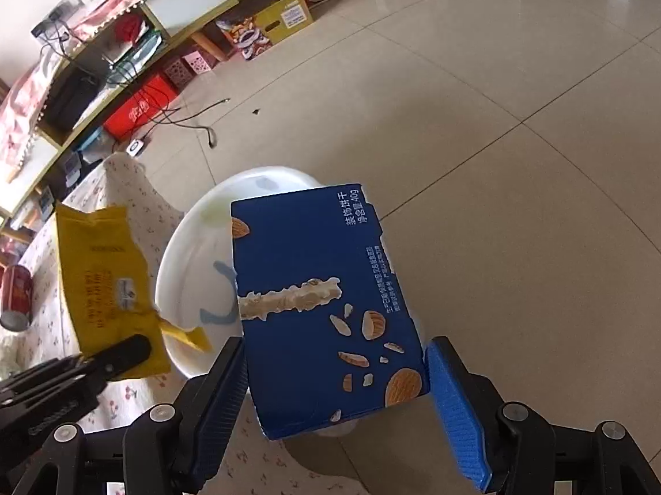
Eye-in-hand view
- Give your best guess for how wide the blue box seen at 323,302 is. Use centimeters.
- The blue box seen at 323,302: about 5.6 cm.
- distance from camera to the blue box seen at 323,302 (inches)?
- The camera is 4.6 in from the blue box seen at 323,302.
